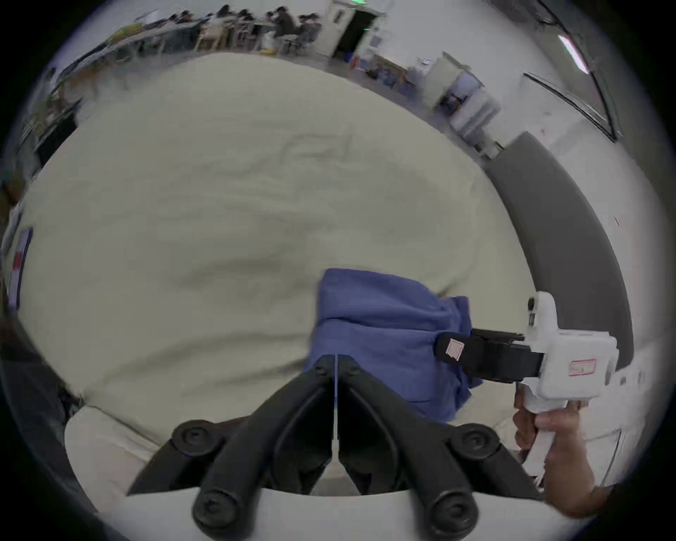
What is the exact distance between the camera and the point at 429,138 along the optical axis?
2.419 ft

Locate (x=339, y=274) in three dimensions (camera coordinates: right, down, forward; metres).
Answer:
(0.003, 0.005, 0.259)

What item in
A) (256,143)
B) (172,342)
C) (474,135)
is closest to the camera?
(172,342)

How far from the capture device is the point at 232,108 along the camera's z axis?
32.4 centimetres

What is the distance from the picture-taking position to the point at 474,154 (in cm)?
427.0

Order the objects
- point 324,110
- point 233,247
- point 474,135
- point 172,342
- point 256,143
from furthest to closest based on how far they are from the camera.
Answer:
1. point 474,135
2. point 324,110
3. point 256,143
4. point 233,247
5. point 172,342

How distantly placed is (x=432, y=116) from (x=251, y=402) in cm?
668.5

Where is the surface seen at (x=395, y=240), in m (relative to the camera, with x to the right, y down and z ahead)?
(0.101, -0.054, 0.335)

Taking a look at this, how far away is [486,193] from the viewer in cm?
78.2

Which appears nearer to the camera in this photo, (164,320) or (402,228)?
(164,320)

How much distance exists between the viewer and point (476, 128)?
411.9 cm

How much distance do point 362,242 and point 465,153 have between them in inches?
53.54

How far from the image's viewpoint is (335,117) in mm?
456

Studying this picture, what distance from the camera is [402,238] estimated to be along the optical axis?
345mm

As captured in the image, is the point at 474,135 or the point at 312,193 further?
the point at 474,135

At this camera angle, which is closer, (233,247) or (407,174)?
(233,247)

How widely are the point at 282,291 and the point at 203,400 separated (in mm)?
150

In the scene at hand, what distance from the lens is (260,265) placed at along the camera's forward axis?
225mm

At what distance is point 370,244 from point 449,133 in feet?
19.158

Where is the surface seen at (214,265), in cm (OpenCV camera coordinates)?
(-14.1, -0.7, 20.1)

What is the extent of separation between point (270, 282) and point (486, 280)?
520mm

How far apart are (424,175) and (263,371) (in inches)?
23.58

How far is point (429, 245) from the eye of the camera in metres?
0.371
